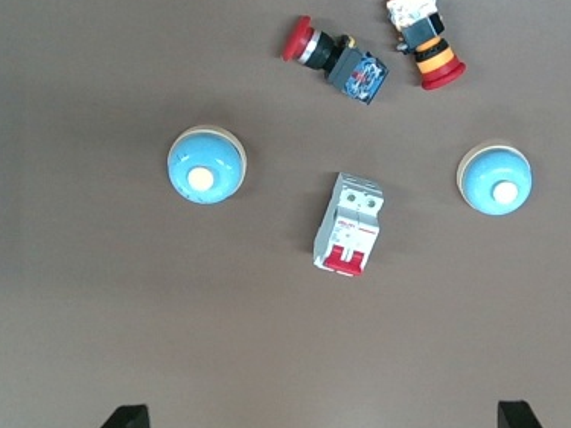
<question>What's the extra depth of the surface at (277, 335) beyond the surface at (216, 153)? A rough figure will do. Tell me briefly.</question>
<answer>Estimated 4 inches.</answer>
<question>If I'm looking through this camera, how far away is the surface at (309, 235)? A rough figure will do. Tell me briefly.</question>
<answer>Close to 20 inches.</answer>
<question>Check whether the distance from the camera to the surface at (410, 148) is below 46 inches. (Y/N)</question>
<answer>Y</answer>
